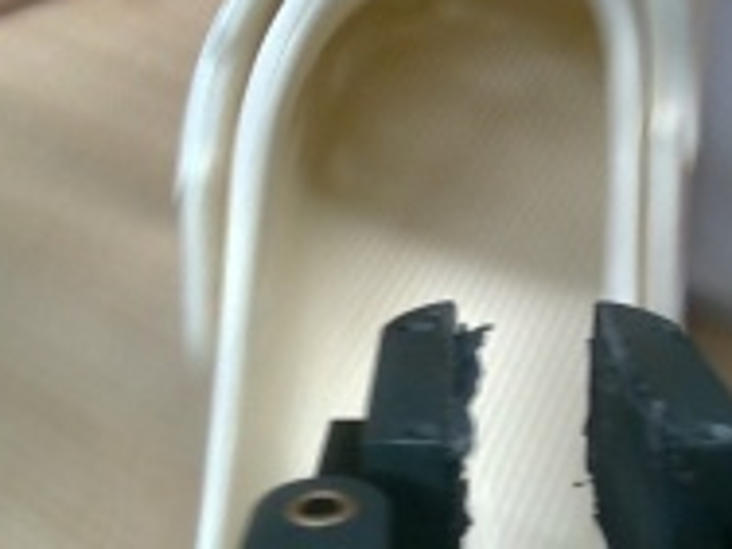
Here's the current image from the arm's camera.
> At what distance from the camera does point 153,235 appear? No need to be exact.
Its depth is about 11 in.
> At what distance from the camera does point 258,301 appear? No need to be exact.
Its depth is about 9 in.
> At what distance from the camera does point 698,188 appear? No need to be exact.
Its depth is about 8 in.
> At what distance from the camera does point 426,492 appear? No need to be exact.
Its depth is about 3 in.
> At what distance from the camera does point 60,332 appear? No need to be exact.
Its depth is about 10 in.
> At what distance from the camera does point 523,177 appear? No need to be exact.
Its depth is about 9 in.
